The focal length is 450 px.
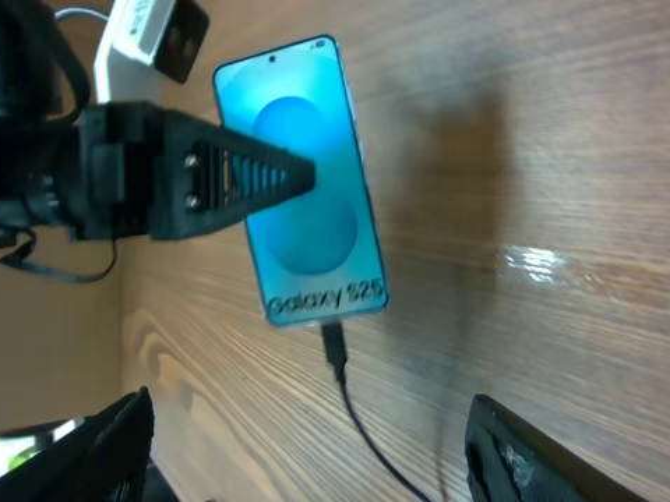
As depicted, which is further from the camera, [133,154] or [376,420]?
[376,420]

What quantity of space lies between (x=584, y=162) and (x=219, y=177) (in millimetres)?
178

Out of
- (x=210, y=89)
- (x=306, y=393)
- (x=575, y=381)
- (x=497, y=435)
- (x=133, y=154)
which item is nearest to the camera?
(x=497, y=435)

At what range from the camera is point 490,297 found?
259mm

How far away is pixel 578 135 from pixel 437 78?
0.096 meters

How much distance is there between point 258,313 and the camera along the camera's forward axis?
450mm

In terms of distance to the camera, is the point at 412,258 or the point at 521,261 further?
the point at 412,258

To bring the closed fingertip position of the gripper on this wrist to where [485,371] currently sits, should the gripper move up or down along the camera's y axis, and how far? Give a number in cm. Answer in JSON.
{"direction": "down", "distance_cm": 3.4}

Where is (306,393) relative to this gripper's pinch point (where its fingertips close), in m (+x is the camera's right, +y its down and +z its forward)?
(-0.020, 0.090, 0.297)

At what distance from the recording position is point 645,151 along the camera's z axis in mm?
202

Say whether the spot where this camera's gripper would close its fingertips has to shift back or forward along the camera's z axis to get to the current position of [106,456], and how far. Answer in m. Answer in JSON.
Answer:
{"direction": "back", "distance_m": 0.023}

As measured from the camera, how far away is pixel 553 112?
0.759 feet

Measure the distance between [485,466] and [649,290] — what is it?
159mm

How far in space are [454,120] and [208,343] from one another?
1.300 ft

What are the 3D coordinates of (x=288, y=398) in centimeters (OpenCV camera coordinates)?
(-4.3, 13.5, 41.3)

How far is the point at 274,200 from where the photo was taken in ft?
0.757

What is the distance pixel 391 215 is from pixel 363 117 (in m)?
0.078

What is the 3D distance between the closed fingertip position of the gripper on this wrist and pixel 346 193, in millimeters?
151

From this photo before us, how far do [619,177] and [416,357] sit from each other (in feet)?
0.509

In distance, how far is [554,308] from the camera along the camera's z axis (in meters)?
0.232

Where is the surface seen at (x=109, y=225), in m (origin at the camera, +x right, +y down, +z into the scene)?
(-0.103, -0.012, 0.201)

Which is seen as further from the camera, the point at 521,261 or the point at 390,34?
the point at 390,34

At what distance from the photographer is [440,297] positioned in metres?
0.285

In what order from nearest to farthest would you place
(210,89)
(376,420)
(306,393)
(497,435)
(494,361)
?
(497,435)
(494,361)
(376,420)
(306,393)
(210,89)

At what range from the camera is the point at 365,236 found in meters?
0.232

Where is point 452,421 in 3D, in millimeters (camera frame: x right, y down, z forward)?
(71, 104, 279)

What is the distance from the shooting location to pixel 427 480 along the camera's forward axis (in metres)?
0.294
